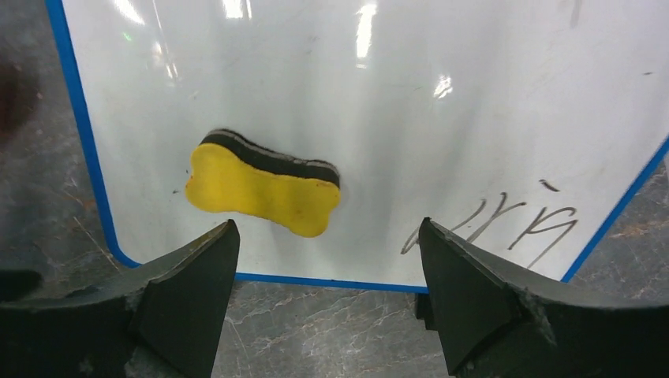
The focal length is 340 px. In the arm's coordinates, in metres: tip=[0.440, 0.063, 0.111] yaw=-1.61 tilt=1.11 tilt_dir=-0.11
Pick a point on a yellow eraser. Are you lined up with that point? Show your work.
Yellow eraser: pixel (260, 189)
Going straight down, the gripper lands at: (320, 234)
Gap right in the image ≈ -0.031 m
Gap up in the image ≈ 0.020 m
Image right, in the arm's axes = (cos(yaw), sin(yaw)) = (cos(-1.61), sin(-1.61)) = (-0.039, -0.999)
Image up, in the arm's axes = (-sin(yaw), cos(yaw)) = (0.999, -0.039)
Move = gap right × image right + gap up × image up = -0.031 × (-0.039, -0.999) + 0.020 × (0.999, -0.039) = (0.021, 0.030) m
Goal = tip + move = (0.440, 0.063) + (0.021, 0.030) = (0.461, 0.093) m
Distance to move = √(0.021² + 0.030²) = 0.037 m
Lined up (within 0.02 m)? 0.037 ≥ 0.02, so no
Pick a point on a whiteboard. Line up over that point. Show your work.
Whiteboard: pixel (394, 94)
Going straight down, the gripper lands at: (320, 234)
Gap right in the image ≈ 0.029 m
Gap up in the image ≈ 0.061 m
Image right, in the arm's axes = (cos(yaw), sin(yaw)) = (cos(-1.61), sin(-1.61)) = (-0.039, -0.999)
Image up, in the arm's axes = (-sin(yaw), cos(yaw)) = (0.999, -0.039)
Move = gap right × image right + gap up × image up = 0.029 × (-0.039, -0.999) + 0.061 × (0.999, -0.039) = (0.060, -0.031) m
Goal = tip + move = (0.440, 0.063) + (0.060, -0.031) = (0.500, 0.032) m
Distance to move = √(0.060² + (-0.031)²) = 0.068 m
Lined up before the move (within 0.02 m)? 0.068 ≥ 0.02, so no
